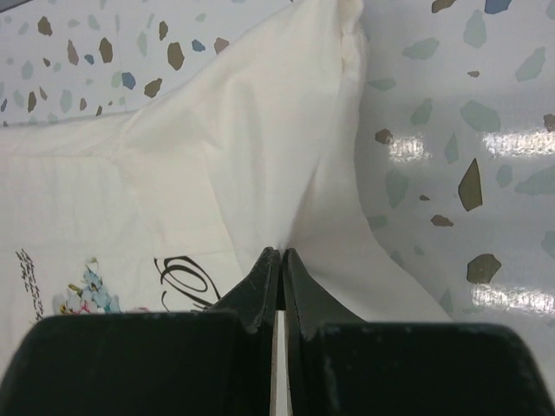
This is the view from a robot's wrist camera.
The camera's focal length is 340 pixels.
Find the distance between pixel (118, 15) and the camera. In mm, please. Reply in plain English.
The camera is 255mm from pixel (118, 15).

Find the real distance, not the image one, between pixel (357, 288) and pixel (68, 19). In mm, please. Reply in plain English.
They're about 310mm apart.

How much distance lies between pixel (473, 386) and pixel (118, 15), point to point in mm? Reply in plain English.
The distance is about 314mm.

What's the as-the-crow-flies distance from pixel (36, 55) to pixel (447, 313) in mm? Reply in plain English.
It comes to 387mm.

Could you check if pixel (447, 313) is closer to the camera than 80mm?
No.

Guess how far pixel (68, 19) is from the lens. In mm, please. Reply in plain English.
It's roughly 278mm from the lens.

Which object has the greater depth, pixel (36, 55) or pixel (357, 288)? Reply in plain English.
It would be pixel (36, 55).

